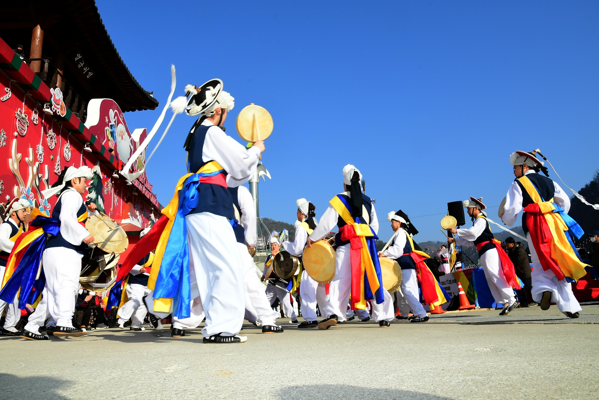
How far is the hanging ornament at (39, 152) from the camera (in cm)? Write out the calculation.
Edges: (38, 144), (41, 163)
True size ≈ 39.4 cm
Size in pixels = √((41 - 38)² + (163 - 144)²) = 19 px
Focal length ≈ 430 px
Distance = focal length × true size / size in pixels = 430 × 39.4 / 19 = 891.7 cm
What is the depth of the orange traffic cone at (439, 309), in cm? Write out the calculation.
Edges: (430, 312), (447, 311)
True size ≈ 37.3 cm
Size in pixels = √((447 - 430)² + (312 - 311)²) = 17 px
Distance = focal length × true size / size in pixels = 430 × 37.3 / 17 = 943.5 cm
